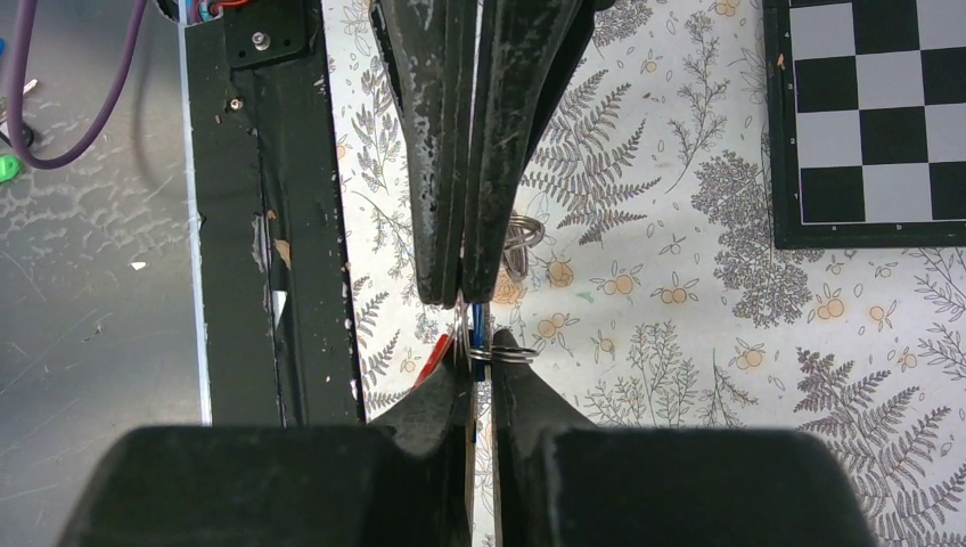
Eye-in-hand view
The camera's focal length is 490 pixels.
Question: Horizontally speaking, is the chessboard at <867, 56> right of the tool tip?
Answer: yep

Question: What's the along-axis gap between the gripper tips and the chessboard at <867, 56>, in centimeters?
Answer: 22.0 cm

